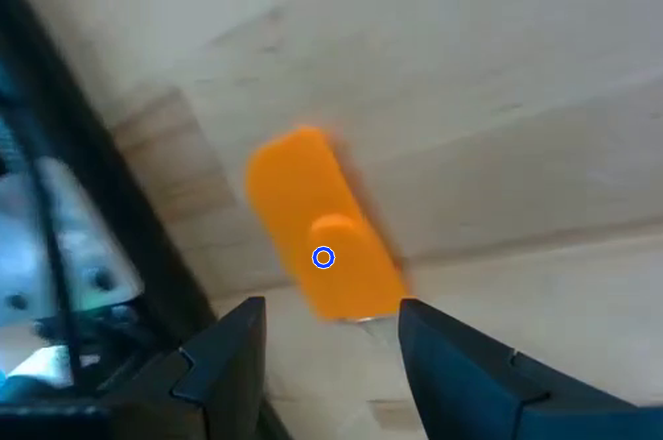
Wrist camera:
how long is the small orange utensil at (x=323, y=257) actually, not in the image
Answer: ~0.060 m
